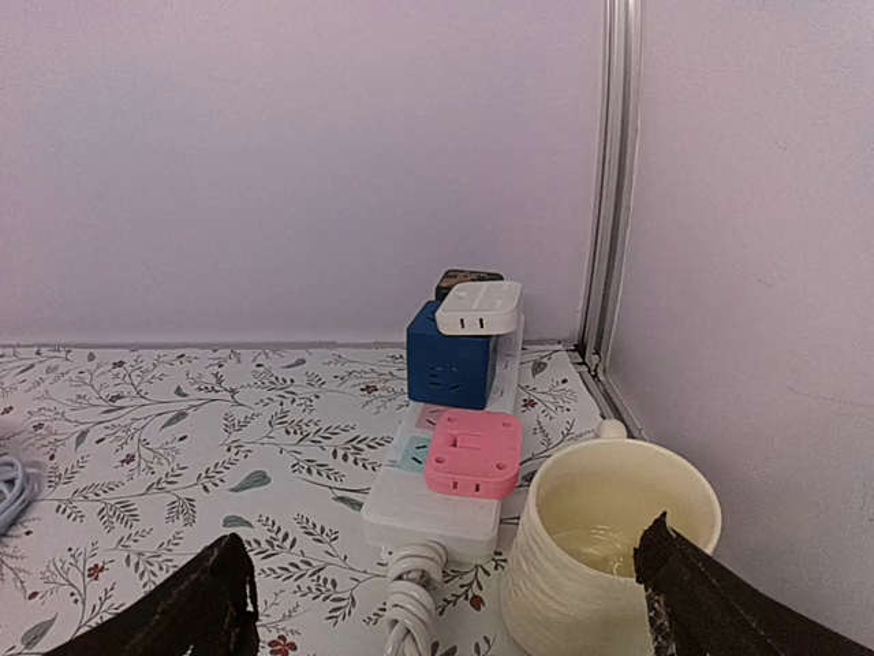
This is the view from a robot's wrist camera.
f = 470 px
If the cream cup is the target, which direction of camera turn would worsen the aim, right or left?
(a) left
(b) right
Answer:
a
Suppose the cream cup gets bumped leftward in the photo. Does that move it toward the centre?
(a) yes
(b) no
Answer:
a
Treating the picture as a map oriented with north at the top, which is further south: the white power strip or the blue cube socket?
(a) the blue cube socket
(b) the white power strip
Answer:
b
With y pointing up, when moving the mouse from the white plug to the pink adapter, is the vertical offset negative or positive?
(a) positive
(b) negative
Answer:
b
